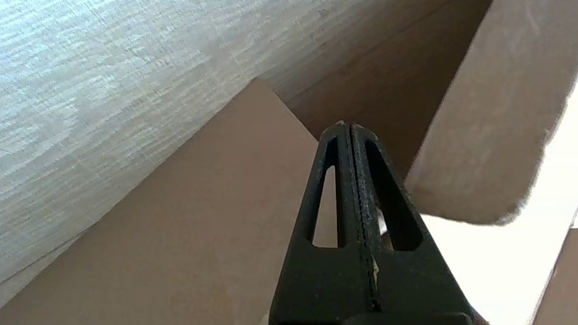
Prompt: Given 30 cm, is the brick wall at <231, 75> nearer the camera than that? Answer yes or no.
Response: no brick wall in this image

Prompt: What depth would a depth sensor at the camera report for the cardboard wall at <178, 228>?
Response: 22 cm

